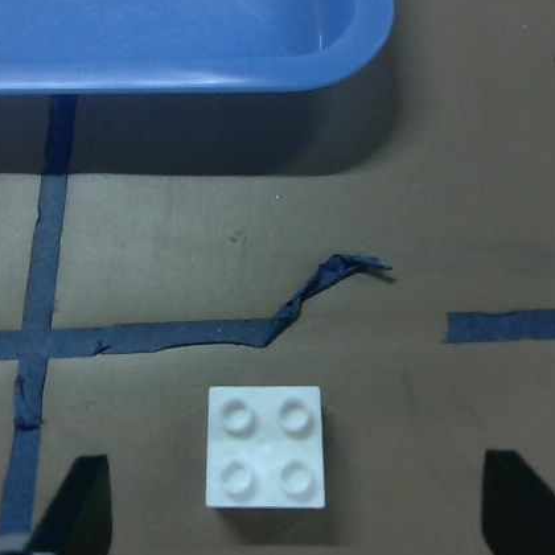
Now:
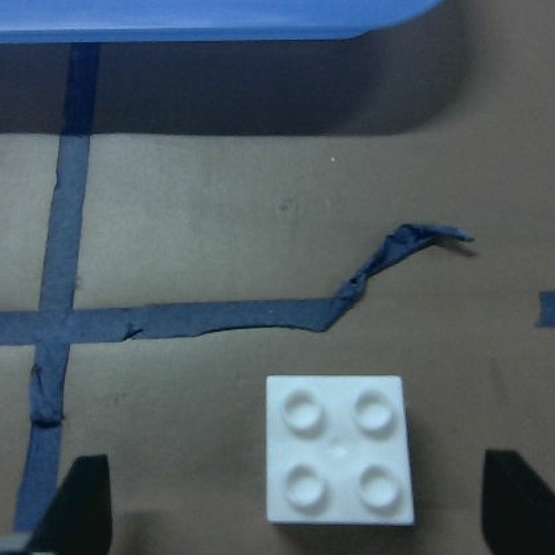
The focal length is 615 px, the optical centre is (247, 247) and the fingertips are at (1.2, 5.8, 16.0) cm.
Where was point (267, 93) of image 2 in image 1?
[223, 136]
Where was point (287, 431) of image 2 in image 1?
[225, 432]
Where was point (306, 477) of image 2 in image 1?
[239, 470]
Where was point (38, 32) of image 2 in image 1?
[22, 89]
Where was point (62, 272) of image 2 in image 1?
[42, 297]
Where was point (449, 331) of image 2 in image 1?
[369, 346]
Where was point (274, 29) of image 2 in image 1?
[225, 86]
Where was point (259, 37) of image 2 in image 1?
[211, 95]
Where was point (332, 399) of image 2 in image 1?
[262, 406]
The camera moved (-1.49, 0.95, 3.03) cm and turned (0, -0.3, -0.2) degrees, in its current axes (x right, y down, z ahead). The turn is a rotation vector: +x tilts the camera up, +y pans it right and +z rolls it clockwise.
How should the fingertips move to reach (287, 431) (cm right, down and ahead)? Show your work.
Same point in image 1: (225, 432)
Lens distortion: small
With the camera's turn undone = (225, 432) rotated by (0, 0.3, 0.2) degrees = (228, 432)
Parallax in x = 228 - 287 = -59 px
Pixels from centre = 228 - 247 = -19 px
Depth = (focal length × move right - pixels from centre × move ahead) / parallax = (615 × (-1.49) - (-19) × 3.03) / (-59) = (-916.35 - (-57.57)) / (-59) = -858.78 / (-59) = 14.6 cm
Right of the camera = (x - centre x) × depth / focal length = (287 - 247) × 14.6 / 615 = 0.9 cm
Down from the camera = (y - centre y) × depth / focal length = (431 - 247) × 14.6 / 615 = 4.4 cm
From the fingertips = (right, down, depth) - fingertips = (0.9, 4.4, 14.6) - (1.2, 5.8, 16.0) = (-0.3, -1.4, -1.4) cm
Between the fingers? maybe
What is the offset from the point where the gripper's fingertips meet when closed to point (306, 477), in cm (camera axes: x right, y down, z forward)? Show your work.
Same point in image 1: (239, 470)
Lens distortion: small
With the camera's turn undone = (239, 470) rotated by (0, 0.3, 0.2) degrees = (241, 470)
Parallax in x = 241 - 306 = -65 px
Pixels from centre = 241 - 247 = -6 px
Depth = (focal length × move right - pixels from centre × move ahead) / parallax = (615 × (-1.49) - (-6) × 3.03) / (-65) = (-916.35 - (-18.18)) / (-65) = -898.17 / (-65) = 13.8 cm
Right of the camera = (x - centre x) × depth / focal length = (306 - 247) × 13.8 / 615 = 1.3 cm
Down from the camera = (y - centre y) × depth / focal length = (477 - 247) × 13.8 / 615 = 5.2 cm
From the fingertips = (right, down, depth) - fingertips = (1.3, 5.2, 13.8) - (1.2, 5.8, 16.0) = (0.1, -0.6, -2.2) cm
Between the fingers? yes
